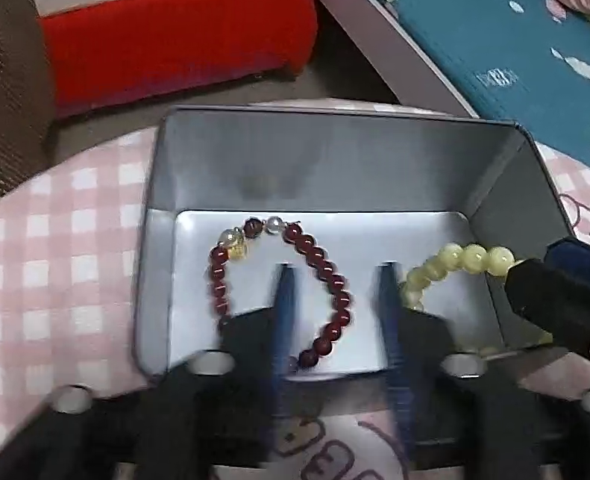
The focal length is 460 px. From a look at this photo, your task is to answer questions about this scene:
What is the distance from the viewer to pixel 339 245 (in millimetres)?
211

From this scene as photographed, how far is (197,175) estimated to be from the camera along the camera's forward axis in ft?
0.612

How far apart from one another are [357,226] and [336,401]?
0.095 m

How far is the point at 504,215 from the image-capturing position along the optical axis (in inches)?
7.39

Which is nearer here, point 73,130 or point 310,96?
point 73,130

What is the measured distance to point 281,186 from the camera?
197 mm

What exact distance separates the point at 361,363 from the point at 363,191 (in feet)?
0.246

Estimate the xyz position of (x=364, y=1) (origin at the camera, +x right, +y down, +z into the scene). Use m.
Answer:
(0.150, -0.527, 0.925)

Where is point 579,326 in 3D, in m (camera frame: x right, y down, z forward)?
(0.073, 0.026, 0.104)

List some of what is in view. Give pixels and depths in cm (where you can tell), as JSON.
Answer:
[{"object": "dark red bracelet", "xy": [331, 290]}, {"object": "metal tin", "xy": [339, 148], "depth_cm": 17.6}, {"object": "yellow bracelet", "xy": [458, 263]}]

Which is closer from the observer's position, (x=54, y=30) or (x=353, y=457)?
(x=353, y=457)

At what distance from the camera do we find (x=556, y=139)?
2.290 feet

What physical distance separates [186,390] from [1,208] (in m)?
0.181

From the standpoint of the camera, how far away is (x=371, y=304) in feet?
0.646

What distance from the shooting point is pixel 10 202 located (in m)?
0.201

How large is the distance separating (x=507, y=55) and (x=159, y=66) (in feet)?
2.656

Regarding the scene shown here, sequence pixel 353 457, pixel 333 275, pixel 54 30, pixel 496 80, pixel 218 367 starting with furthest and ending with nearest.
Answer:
pixel 54 30 → pixel 496 80 → pixel 333 275 → pixel 353 457 → pixel 218 367

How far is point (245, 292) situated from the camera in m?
0.195
